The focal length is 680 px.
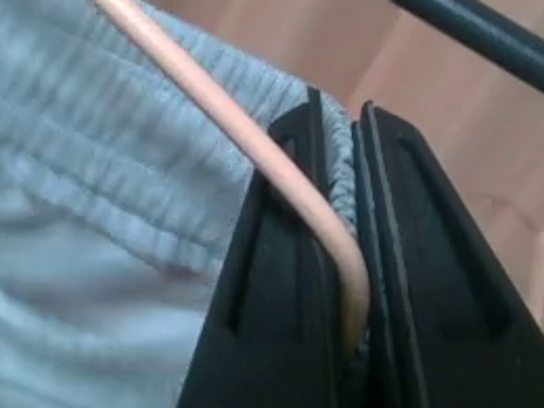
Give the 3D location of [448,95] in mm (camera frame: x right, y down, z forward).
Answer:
(172, -107, 654)

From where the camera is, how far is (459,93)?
652 mm

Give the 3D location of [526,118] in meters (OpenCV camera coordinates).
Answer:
(0.247, -0.084, 0.652)

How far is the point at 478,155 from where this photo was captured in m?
0.69

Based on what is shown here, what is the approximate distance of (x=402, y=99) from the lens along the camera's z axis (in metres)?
0.67

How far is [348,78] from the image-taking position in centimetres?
66.5

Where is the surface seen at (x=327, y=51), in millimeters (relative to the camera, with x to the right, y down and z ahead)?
(53, -150, 655)

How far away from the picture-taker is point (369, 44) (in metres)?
0.64

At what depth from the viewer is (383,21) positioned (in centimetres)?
62.8

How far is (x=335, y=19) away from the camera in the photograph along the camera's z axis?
636mm

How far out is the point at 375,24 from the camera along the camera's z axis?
0.63m

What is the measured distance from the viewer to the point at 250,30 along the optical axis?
0.66 meters
